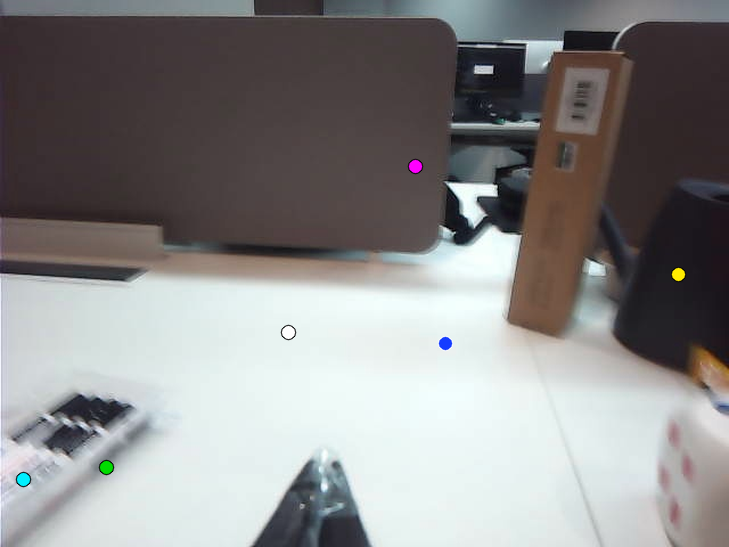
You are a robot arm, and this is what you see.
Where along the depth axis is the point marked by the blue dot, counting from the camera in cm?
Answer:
56.8 cm
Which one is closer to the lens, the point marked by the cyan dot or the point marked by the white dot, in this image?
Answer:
The point marked by the cyan dot
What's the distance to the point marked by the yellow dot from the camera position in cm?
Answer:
51.6 cm
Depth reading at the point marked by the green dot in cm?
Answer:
37.2 cm
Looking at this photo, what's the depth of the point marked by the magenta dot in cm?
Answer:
74.8 cm
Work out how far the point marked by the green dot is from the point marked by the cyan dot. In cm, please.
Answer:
5.3 cm
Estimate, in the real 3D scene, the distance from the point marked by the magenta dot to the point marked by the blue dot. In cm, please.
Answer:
29.3 cm
